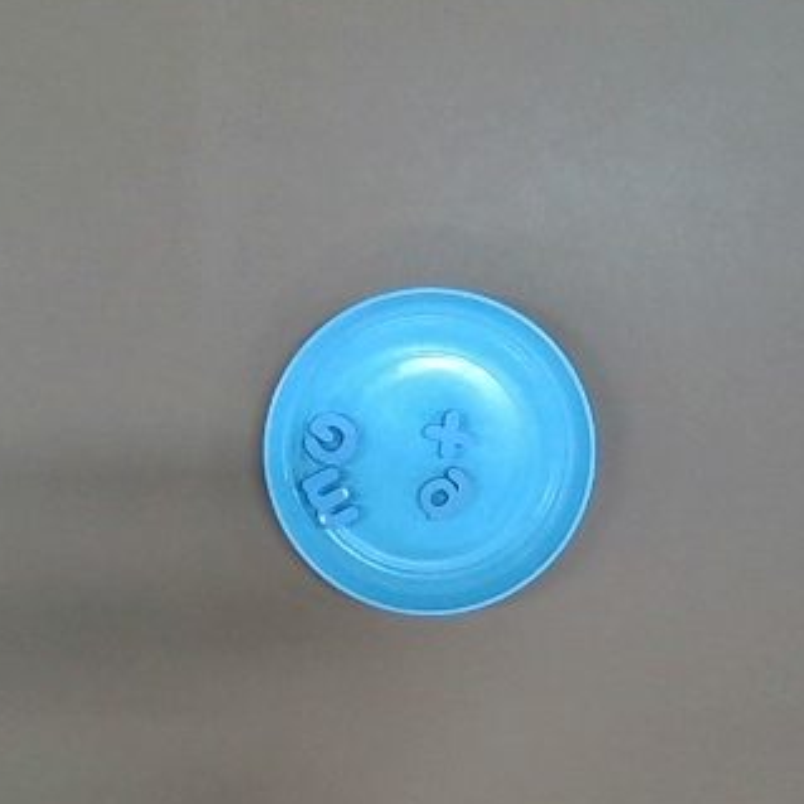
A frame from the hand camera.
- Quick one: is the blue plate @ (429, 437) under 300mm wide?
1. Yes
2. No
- 1
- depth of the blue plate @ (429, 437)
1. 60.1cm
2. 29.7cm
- 1
